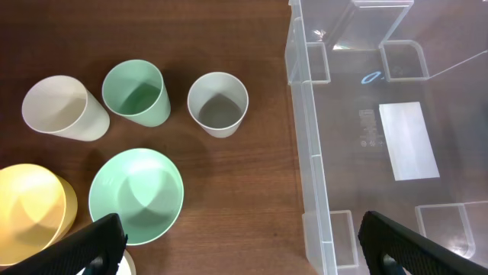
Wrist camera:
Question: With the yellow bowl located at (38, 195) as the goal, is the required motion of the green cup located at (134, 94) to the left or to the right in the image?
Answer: left

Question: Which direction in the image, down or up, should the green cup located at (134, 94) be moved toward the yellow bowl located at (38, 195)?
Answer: down

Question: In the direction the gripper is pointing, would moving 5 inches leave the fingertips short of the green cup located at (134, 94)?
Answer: yep

